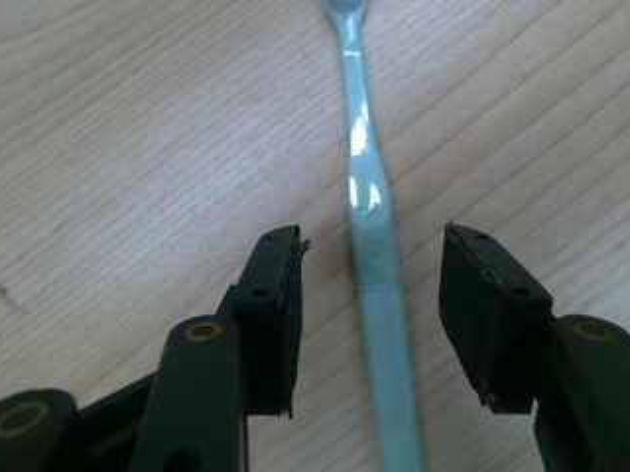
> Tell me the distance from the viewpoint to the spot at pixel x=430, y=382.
129 millimetres
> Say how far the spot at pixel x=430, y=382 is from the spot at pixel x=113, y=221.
109 millimetres
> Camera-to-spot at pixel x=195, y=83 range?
124 millimetres
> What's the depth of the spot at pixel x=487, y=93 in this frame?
118 millimetres
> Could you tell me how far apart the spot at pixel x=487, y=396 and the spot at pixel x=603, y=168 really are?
82 millimetres
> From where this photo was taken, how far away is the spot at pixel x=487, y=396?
77 millimetres
